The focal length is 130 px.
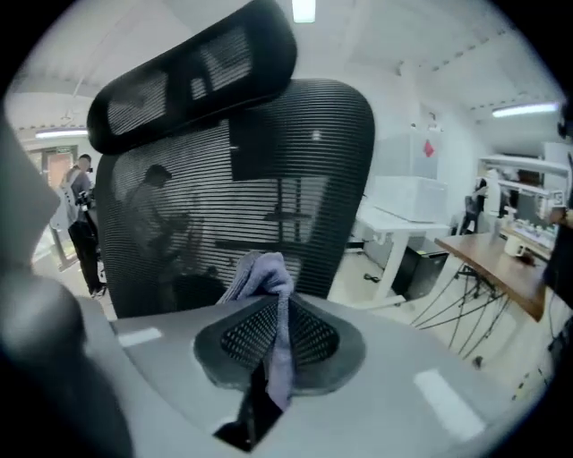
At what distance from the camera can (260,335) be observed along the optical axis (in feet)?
0.251

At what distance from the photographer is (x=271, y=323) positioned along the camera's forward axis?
8.9 cm

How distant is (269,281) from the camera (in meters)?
0.100

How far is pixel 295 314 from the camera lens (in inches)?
3.62

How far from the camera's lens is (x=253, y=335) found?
69 mm

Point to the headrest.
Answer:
(192, 72)

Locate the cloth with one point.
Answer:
(265, 275)

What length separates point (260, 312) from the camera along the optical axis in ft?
0.253

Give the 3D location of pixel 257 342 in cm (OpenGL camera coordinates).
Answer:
(-1.9, -7.8, -7.2)

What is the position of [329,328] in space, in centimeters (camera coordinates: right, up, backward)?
(2.2, -5.4, -5.8)

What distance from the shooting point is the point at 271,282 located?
0.328ft

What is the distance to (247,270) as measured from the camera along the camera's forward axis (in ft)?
0.335
